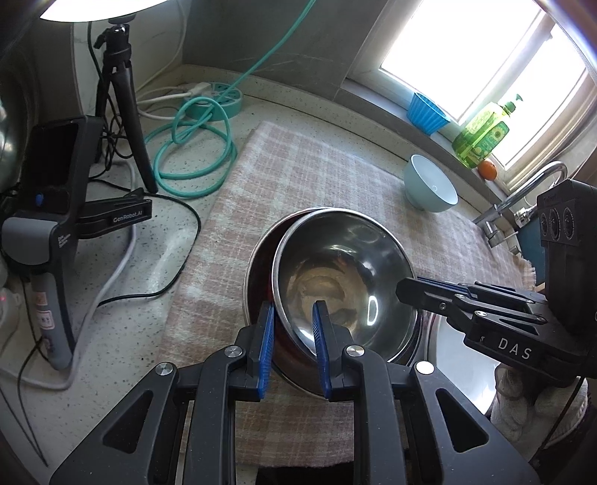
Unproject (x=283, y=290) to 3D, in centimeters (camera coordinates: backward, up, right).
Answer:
(-14.7, -2.7, -0.7)

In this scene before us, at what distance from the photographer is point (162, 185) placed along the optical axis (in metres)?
0.235

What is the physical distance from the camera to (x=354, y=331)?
0.166 m

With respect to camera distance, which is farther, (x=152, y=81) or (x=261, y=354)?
(x=152, y=81)

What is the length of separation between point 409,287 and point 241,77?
0.384 meters

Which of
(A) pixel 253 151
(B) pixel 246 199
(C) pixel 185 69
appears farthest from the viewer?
(C) pixel 185 69

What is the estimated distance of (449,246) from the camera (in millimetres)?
338

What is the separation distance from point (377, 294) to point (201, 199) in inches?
8.78

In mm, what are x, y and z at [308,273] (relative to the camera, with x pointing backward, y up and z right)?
(-165, -18, 10)

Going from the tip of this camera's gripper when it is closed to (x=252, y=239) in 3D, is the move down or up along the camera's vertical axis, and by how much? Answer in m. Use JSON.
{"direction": "up", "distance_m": 0.043}

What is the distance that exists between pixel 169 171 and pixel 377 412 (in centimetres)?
32.4

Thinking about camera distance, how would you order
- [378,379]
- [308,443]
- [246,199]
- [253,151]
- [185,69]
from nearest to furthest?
1. [378,379]
2. [308,443]
3. [246,199]
4. [253,151]
5. [185,69]

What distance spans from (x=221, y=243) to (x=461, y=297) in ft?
0.667

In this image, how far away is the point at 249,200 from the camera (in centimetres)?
24.3

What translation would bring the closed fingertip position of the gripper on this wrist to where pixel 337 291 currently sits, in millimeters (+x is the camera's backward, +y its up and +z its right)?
(-45, 0, 34)

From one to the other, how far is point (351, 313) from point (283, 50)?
0.470m

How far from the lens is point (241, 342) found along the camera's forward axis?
8.7cm

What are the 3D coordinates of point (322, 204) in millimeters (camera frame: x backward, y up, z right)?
(-277, 53, 35)

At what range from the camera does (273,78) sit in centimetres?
38.3

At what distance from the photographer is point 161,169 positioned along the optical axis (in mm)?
262

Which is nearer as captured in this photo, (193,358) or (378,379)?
(378,379)

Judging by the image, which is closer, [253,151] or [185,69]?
[253,151]

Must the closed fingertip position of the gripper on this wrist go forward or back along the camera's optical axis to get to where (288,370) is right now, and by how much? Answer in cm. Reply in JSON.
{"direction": "back", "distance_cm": 1.8}

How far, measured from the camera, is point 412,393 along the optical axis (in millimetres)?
59

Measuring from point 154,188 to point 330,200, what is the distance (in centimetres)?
22.3

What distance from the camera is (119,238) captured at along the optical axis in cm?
20.4

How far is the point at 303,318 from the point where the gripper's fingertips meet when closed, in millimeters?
27
